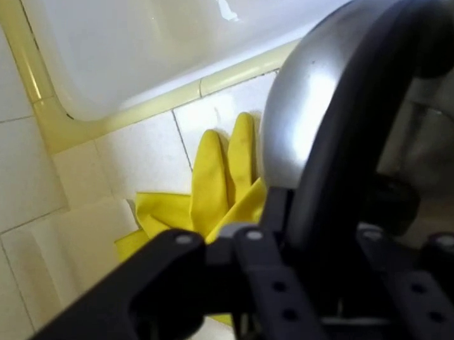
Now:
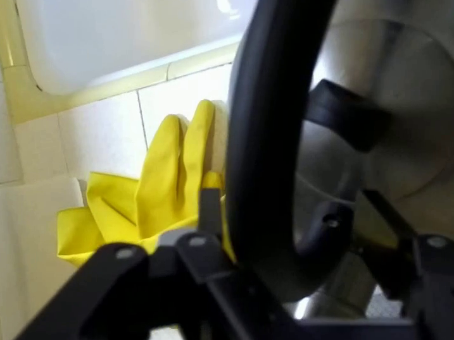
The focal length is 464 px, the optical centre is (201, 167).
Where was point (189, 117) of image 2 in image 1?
[228, 131]
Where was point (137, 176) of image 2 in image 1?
[185, 191]
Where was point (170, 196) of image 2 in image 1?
[223, 208]
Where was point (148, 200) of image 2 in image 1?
[202, 214]
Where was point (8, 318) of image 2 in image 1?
out of view
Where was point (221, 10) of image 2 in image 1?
[231, 13]
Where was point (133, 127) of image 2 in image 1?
[172, 145]
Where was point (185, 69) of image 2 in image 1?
[217, 84]
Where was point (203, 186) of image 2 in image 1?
[253, 194]
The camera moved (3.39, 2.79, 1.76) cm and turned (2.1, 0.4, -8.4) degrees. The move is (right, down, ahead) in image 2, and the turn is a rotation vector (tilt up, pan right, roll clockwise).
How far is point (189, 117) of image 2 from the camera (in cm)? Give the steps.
In image 1: (228, 131)
Lens distortion: small
Without the rotation = (228, 131) rotated by (-2.1, -0.4, 8.4) degrees = (228, 152)
Shift in x = 228 − 189 = 39 px
Pixels from centre = 228 − 201 = 27 px
Depth = (focal length × move right − pixels from centre × move ahead) / shift = (464 × 3.39 − 27 × 1.76) / 39 = (1572.96 − 47.52) / 39 = 1525.44 / 39 = 39.1 cm
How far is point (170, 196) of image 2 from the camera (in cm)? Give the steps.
In image 1: (223, 208)
Lens distortion: small
Without the rotation = (223, 208) rotated by (-2.1, -0.4, 8.4) degrees = (212, 228)
Shift in x = 212 − 170 = 42 px
Pixels from centre = 212 − 201 = 11 px
Depth = (focal length × move right − pixels from centre × move ahead) / shift = (464 × 3.39 − 11 × 1.76) / 42 = (1572.96 − 19.36) / 42 = 1553.6 / 42 = 37.0 cm
